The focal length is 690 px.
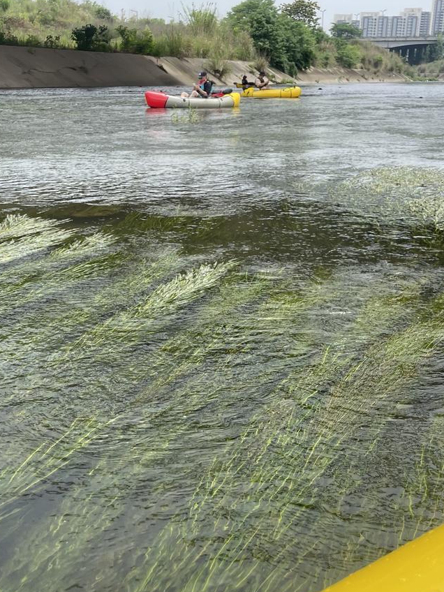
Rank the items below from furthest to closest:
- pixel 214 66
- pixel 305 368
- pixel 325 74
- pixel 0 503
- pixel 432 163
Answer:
1. pixel 325 74
2. pixel 214 66
3. pixel 432 163
4. pixel 305 368
5. pixel 0 503

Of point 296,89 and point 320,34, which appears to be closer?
point 296,89

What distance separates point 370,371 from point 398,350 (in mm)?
290

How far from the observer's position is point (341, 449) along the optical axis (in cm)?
248

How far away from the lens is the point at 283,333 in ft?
11.6

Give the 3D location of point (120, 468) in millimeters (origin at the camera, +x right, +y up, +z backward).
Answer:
(-350, -593, -2327)

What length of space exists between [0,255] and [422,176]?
17.2ft

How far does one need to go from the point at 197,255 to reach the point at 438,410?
2.56 meters

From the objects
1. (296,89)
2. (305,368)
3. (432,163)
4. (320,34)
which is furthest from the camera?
(320,34)

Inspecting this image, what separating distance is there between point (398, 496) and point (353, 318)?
1609 millimetres

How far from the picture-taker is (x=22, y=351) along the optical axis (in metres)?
3.23

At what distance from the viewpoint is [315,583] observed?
1.82 meters

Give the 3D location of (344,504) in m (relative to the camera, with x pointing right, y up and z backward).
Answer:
(0.39, -0.67, -2.18)

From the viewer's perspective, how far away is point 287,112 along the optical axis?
63.1 ft

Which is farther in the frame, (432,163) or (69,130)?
(69,130)

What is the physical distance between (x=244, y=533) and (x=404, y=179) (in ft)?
21.6

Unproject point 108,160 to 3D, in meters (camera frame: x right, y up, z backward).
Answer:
(-1.54, 1.82, -9.50)

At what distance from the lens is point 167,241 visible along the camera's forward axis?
5328mm

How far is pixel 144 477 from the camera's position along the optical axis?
2.28 m

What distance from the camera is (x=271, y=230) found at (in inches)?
224

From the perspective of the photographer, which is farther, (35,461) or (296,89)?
(296,89)

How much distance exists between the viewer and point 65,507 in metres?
2.12

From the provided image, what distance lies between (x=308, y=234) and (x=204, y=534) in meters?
3.80
